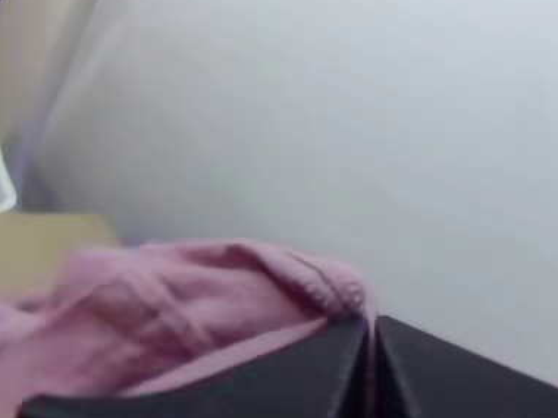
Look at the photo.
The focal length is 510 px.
<question>Who's farther from the camera here, the spot at (317, 53) or the spot at (129, 184)?</question>
<answer>spot at (129, 184)</answer>
<question>Judging by depth only, is the spot at (523, 311) nearer to the viewer than the spot at (297, 13)? Reply YES or NO.</question>
<answer>YES</answer>
<question>Determine the distance from the spot at (523, 311) to the spot at (129, 184). (in millimetres) Just the number.</question>
<answer>628</answer>
<question>Depth of the spot at (194, 209) from the viewer? (in millimetres) Just the number.</question>
<answer>724</answer>
<question>How far is the spot at (100, 77) from me, looking through this camera? (in millimetres) Just the number.</question>
<answer>879</answer>
